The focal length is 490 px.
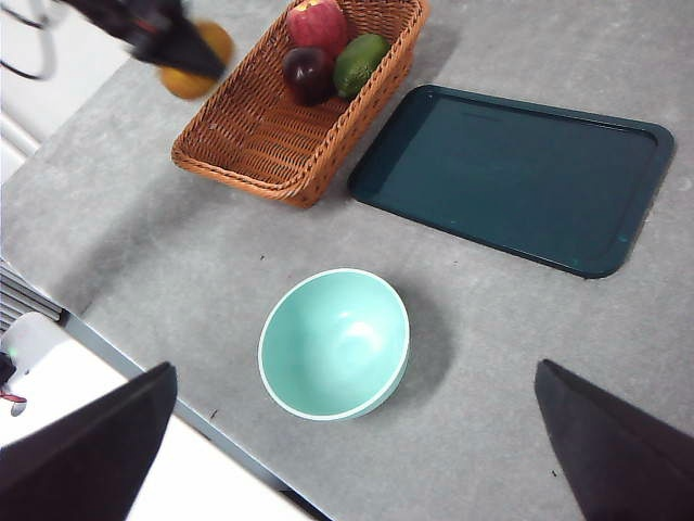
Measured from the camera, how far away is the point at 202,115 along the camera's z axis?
21.64 inches

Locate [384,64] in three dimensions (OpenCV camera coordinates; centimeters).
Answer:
(2.9, -19.8, 50.0)

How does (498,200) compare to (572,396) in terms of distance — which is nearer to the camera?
(572,396)

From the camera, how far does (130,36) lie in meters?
0.391

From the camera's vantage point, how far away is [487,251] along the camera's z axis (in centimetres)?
42.6

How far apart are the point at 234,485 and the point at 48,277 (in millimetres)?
368

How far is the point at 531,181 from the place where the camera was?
1.452ft

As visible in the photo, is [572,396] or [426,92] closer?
[572,396]

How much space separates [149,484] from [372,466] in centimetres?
19.5

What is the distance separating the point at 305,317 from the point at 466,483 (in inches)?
6.97

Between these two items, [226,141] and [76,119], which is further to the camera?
[76,119]

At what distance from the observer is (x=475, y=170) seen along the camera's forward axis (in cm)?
46.8

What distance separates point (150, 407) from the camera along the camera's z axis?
0.357ft

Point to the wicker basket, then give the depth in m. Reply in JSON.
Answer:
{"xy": [272, 142], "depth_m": 0.574}

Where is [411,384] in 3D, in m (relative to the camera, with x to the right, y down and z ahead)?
(0.044, 0.100, 0.388)

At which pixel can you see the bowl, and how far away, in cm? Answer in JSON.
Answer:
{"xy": [334, 343], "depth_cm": 42.0}

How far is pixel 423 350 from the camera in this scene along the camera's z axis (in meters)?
0.399

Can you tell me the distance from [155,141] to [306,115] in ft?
0.743

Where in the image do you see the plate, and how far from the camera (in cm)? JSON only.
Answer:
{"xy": [510, 179], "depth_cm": 45.1}

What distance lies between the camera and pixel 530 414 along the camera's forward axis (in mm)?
349
